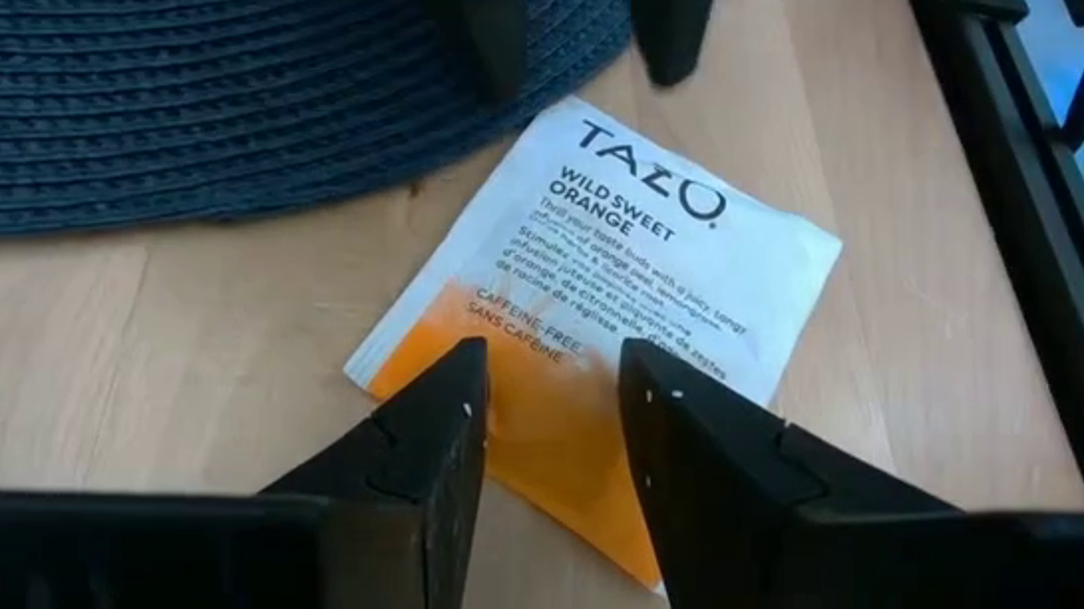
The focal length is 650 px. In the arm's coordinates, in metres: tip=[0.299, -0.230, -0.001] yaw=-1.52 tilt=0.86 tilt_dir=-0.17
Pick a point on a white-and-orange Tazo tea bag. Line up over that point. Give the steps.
White-and-orange Tazo tea bag: at (605, 247)
Going straight down, the gripper lands at: (523, 382)
Gap right in the picture ≈ 0.019 m
Gap up in the picture ≈ 0.029 m
Picture right, in the arm's axes = (cos(yaw), sin(yaw)) = (cos(-1.52), sin(-1.52)) = (0.051, -0.999)
Picture up, in the arm's axes = (-sin(yaw), cos(yaw)) = (0.999, 0.051)
Move = gap right × picture right + gap up × picture up = 0.019 × (0.051, -0.999) + 0.029 × (0.999, 0.051) = (0.030, -0.018) m
Goal = tip + move = (0.299, -0.230) + (0.030, -0.018) = (0.329, -0.248) m
Length of the move = √(0.030² + (-0.018)²) = 0.035 m
Lined up to begin with (within 0.02 m)? 0.035 ≥ 0.02, so no
